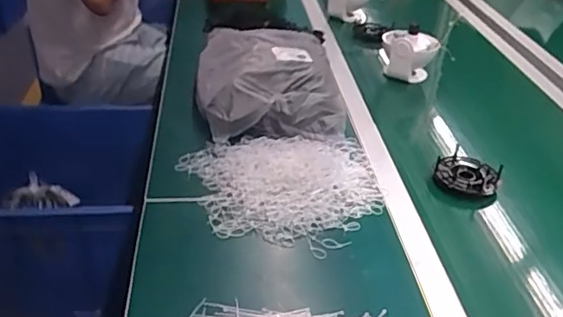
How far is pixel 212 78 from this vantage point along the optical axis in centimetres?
105.6

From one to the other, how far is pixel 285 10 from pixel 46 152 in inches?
28.69

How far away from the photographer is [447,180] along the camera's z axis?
0.893 meters

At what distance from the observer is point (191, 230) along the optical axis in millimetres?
767

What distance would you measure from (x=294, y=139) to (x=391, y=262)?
30.2cm

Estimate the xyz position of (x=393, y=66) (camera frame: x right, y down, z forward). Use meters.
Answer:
(0.242, -0.199, 1.228)

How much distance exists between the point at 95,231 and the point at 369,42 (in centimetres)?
87.7

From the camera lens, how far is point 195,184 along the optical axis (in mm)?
842

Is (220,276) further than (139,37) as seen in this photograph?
No

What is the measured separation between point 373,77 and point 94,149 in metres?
0.684

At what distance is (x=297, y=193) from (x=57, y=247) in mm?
501

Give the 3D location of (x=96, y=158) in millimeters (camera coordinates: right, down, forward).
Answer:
(-446, -1, 1373)

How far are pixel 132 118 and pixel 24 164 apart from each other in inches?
10.87

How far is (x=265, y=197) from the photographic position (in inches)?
32.24

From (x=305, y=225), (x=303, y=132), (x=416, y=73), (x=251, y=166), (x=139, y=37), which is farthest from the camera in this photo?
(x=139, y=37)

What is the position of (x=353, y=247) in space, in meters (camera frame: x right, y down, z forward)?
(0.098, 0.120, 0.769)

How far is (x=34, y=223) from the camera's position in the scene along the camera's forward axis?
104.8 centimetres

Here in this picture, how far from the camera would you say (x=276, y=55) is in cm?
106.9

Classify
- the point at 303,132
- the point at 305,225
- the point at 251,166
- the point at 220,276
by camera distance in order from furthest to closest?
1. the point at 303,132
2. the point at 251,166
3. the point at 305,225
4. the point at 220,276

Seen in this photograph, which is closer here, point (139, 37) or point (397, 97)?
point (397, 97)

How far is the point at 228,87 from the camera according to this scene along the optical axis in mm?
1011

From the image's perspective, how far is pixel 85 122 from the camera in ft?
4.462

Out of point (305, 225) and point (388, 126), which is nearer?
point (305, 225)
